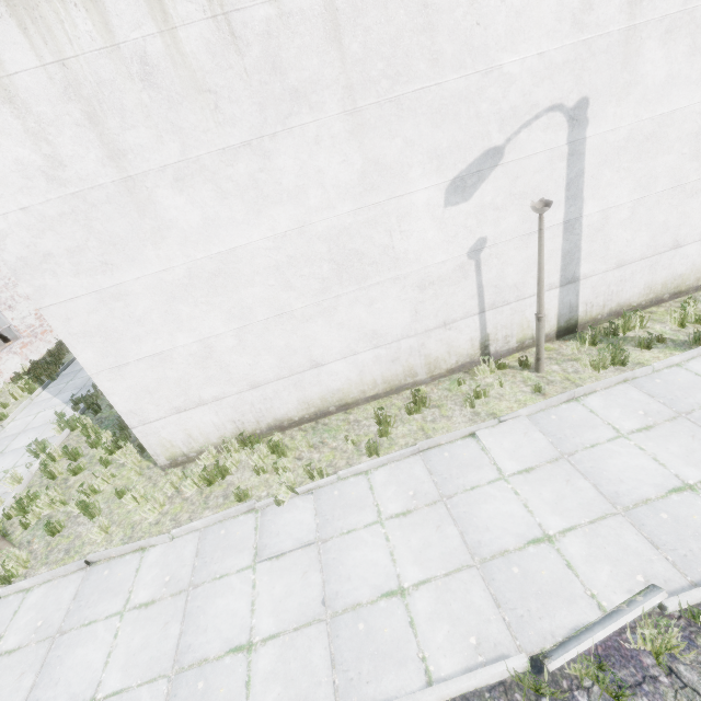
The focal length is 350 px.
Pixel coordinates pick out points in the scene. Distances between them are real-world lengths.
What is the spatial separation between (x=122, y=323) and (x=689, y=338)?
34.0ft

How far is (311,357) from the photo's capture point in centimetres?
700

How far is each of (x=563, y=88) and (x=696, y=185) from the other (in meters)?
3.70

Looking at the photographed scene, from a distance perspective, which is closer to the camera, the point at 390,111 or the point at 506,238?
the point at 390,111

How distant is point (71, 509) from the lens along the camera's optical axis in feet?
23.3

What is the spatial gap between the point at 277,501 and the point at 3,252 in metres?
5.70

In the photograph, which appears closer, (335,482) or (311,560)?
(311,560)

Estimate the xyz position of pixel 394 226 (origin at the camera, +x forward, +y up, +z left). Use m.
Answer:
(6.13, 2.17, -0.78)

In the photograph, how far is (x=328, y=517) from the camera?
5.60 meters

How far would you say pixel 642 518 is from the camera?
4.42m

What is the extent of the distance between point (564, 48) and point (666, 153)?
9.61 feet

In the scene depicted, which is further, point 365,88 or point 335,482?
point 335,482

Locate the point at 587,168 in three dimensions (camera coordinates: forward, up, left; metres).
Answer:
(6.30, 3.28, -4.27)

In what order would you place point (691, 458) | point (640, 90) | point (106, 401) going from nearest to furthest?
point (691, 458)
point (640, 90)
point (106, 401)

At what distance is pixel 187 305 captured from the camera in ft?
19.9

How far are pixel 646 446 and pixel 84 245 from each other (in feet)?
29.6

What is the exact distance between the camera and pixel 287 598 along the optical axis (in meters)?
4.69

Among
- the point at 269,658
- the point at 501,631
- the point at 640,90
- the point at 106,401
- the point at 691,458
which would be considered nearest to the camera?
the point at 501,631

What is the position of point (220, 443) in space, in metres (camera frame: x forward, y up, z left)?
(7.52, -1.99, 2.78)

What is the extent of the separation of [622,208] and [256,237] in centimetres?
695

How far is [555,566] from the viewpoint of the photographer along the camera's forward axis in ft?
13.9

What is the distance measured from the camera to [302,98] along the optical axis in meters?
5.06

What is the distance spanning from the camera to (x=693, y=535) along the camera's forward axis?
163 inches
